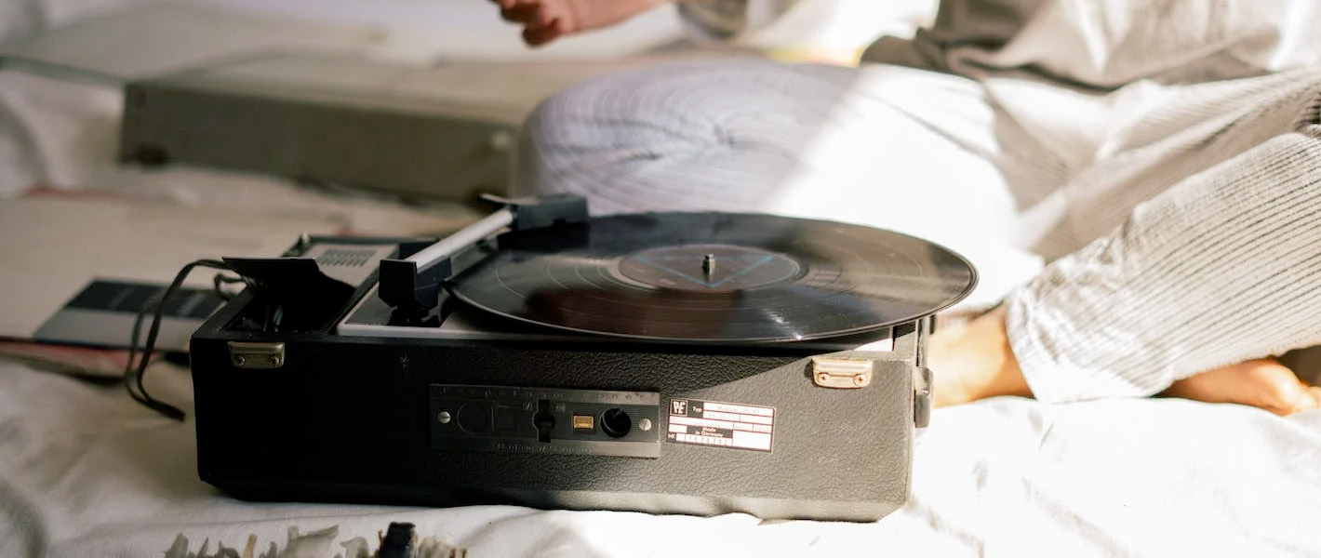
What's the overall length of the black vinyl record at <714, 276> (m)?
0.280 m
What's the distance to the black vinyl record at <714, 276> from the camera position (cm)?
92.0 cm
